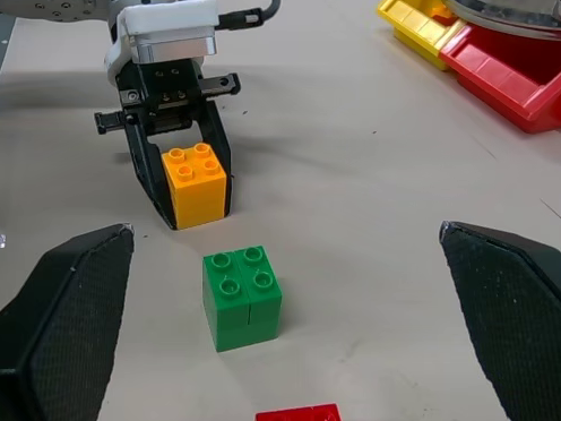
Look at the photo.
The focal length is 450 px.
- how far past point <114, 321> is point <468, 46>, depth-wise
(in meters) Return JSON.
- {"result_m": 0.333}
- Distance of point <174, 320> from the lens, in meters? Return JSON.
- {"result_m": 0.222}
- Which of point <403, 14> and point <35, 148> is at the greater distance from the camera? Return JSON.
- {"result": "point <403, 14>"}
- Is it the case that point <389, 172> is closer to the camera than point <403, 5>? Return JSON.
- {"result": true}
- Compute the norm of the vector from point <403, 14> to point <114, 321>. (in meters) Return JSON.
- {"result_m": 0.484}
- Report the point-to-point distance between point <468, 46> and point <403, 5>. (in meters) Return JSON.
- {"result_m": 0.104}
